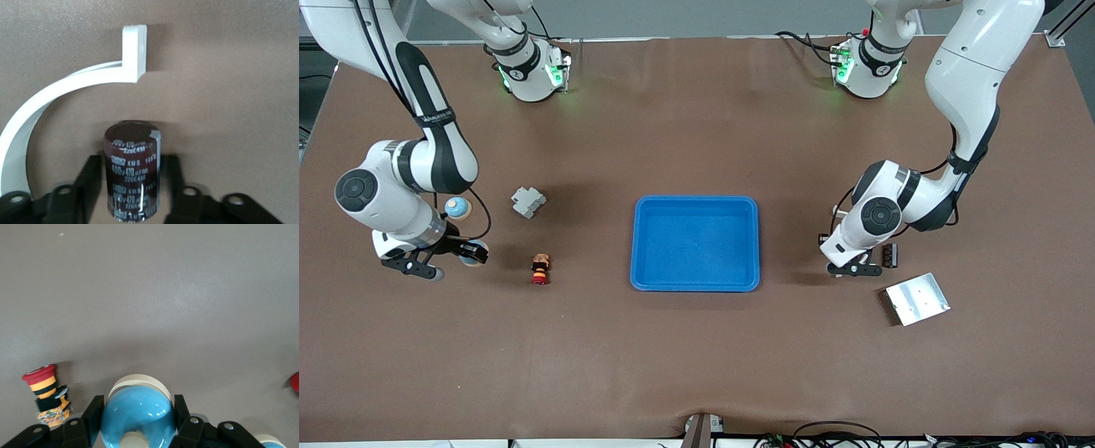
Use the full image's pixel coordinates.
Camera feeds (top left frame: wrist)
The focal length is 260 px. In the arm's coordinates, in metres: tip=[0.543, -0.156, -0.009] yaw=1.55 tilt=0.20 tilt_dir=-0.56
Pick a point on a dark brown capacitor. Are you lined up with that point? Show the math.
Dark brown capacitor: at (132, 171)
Going straight down, the gripper lands at: (133, 179)
Error right in the image ≈ 0.004 m
Error up in the image ≈ 0.025 m
Image right, in the arm's axes = (cos(yaw), sin(yaw)) = (cos(1.55), sin(1.55)) = (0.021, 1.000)
Image up, in the arm's axes = (-sin(yaw), cos(yaw)) = (-1.000, 0.021)
Move = error right × image right + error up × image up = 0.004 × (0.021, 1.000) + 0.025 × (-1.000, 0.021) = (-0.025, 0.005) m
New position = tip + move = (0.543, -0.156) + (-0.025, 0.005) = (0.518, -0.151) m
Distance to move = √((-0.025)² + 0.005²) = 0.025 m
Lined up (within 0.02 m)? 0.025 ≥ 0.02, so no
